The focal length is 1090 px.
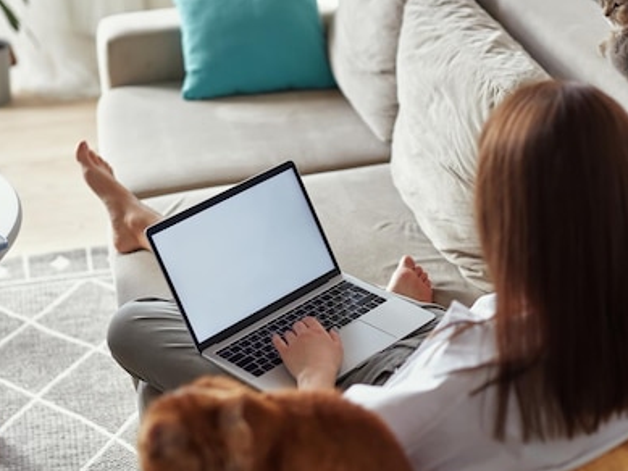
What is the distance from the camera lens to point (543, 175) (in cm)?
110

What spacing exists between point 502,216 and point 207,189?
134 cm

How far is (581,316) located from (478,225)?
0.15 meters

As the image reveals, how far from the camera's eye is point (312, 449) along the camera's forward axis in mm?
1074

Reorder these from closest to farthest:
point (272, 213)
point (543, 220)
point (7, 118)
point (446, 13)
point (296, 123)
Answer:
1. point (543, 220)
2. point (272, 213)
3. point (446, 13)
4. point (296, 123)
5. point (7, 118)

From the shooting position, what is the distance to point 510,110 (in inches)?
45.5

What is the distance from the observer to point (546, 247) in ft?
3.65

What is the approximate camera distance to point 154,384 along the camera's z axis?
5.75 ft

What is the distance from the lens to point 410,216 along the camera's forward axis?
7.28ft

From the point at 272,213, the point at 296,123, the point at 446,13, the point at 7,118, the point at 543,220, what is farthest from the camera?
the point at 7,118

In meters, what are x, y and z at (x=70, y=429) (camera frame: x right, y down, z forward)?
(-0.50, 0.40, 2.26)

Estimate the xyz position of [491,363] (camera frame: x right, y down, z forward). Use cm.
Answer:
(19, 14, 117)

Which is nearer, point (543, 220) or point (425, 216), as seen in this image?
point (543, 220)

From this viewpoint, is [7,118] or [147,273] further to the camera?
[7,118]

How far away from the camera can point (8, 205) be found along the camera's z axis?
6.83 feet

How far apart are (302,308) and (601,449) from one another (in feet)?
2.22

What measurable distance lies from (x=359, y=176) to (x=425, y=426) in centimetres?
124

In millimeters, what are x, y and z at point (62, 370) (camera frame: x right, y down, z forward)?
(-560, 300, 2444)

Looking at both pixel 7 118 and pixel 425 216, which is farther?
pixel 7 118

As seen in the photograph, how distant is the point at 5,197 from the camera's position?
2.12 metres

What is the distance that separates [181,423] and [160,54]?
208 centimetres

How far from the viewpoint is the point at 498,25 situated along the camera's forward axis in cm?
220

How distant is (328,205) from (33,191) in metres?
1.36
